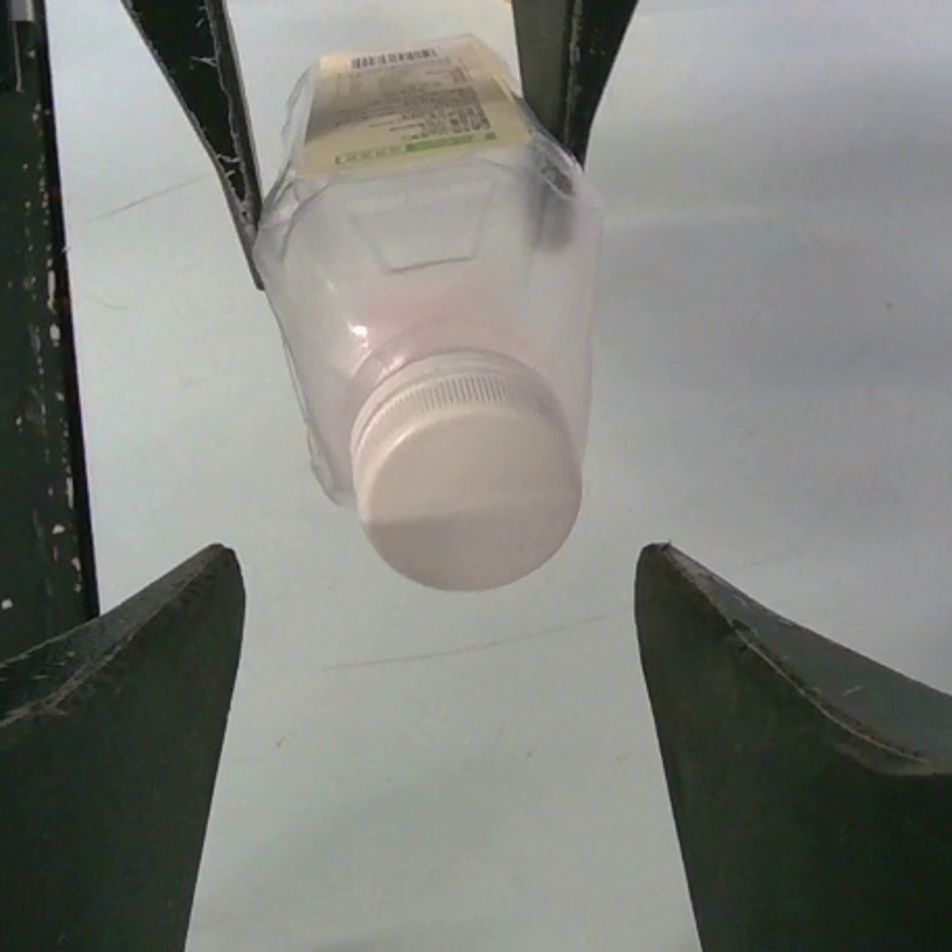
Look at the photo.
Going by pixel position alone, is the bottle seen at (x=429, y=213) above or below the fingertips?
above

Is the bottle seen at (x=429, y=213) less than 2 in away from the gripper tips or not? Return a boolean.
false

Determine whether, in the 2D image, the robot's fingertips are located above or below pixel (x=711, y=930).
above

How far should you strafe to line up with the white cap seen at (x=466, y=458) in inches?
right: 0.2 in

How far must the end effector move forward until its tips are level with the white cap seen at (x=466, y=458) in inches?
0.5 in

